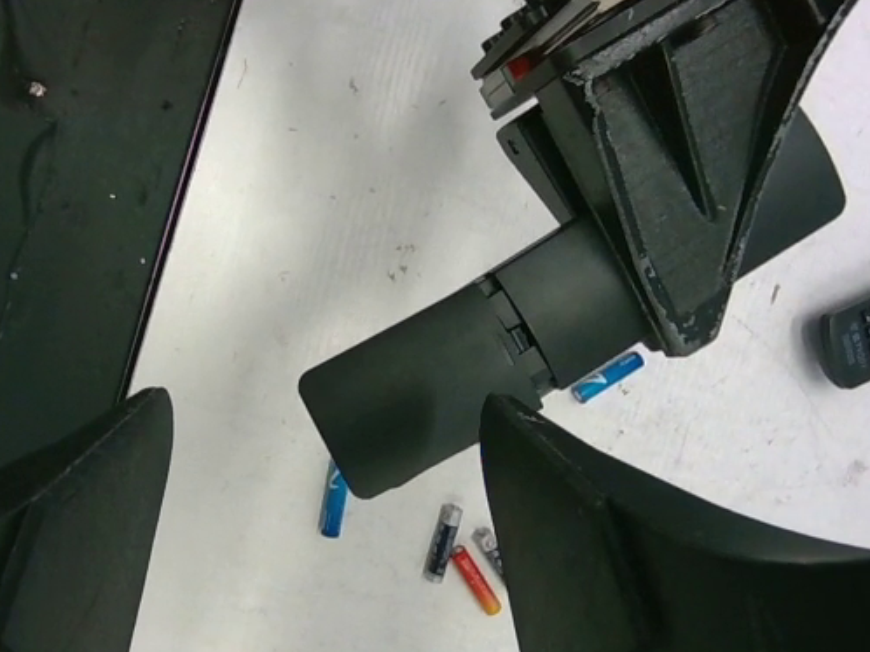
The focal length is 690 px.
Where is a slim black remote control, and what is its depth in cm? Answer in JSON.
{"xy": [858, 334], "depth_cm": 39.3}
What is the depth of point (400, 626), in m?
0.383
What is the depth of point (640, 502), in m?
0.086
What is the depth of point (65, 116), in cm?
33.4
